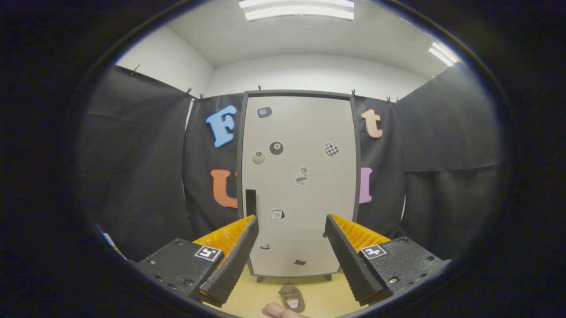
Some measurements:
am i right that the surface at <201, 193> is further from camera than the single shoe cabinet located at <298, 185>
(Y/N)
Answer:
Y
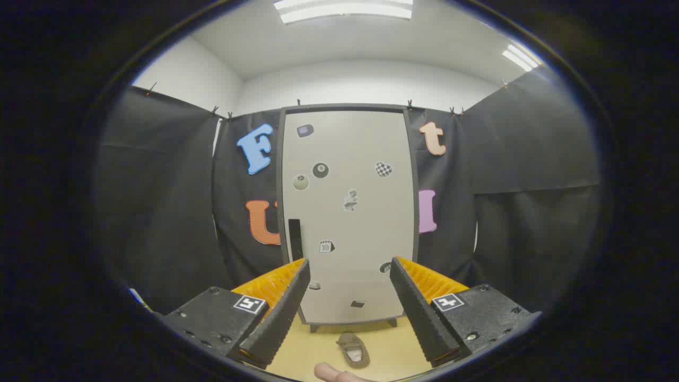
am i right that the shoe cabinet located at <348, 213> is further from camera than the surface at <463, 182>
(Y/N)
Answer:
N
